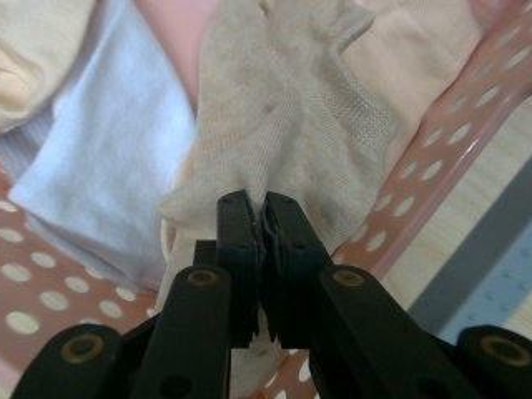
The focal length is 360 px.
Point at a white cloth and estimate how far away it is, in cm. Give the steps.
Pixel: (97, 180)
Endpoints: (75, 258), (167, 60)
Span in the image = sqrt((167 - 75)**2 + (258 - 60)**2) = 218 px
Physical span ~ 8.7 cm
Depth = focal length * physical span / span in the image = 360 * 8.7 / 218 = 14.4 cm
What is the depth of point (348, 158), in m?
0.117
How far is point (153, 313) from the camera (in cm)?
14.2
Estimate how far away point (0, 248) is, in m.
0.120
